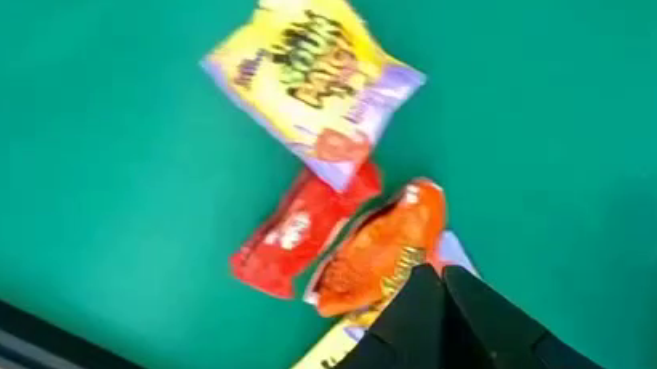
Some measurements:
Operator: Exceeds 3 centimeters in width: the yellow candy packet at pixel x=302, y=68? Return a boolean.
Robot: true
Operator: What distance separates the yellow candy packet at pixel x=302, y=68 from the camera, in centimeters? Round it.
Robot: roughly 23 centimeters
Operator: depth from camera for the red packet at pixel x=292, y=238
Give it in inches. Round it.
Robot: roughly 10 inches
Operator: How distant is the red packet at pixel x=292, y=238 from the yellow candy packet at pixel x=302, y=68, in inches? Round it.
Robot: roughly 3 inches
